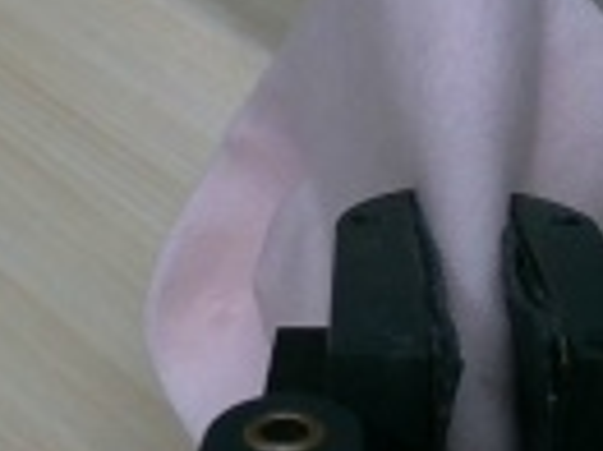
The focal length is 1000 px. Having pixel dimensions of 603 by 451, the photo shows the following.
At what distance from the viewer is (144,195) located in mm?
242

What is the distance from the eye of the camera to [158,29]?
10.49 inches

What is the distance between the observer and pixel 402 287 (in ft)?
0.271

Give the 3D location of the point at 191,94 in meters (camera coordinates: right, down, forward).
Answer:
(-0.027, -0.033, 0.255)

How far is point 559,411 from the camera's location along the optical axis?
7.4 cm

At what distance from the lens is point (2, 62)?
267 mm

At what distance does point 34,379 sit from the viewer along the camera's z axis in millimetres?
222

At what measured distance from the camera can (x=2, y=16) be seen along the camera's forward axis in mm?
276

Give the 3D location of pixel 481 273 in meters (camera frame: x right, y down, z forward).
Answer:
(0.017, 0.005, 0.093)

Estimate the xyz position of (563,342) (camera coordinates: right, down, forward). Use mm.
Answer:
(20, 9, 75)

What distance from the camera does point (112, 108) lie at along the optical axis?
0.256 metres

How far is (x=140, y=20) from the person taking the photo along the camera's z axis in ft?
0.882
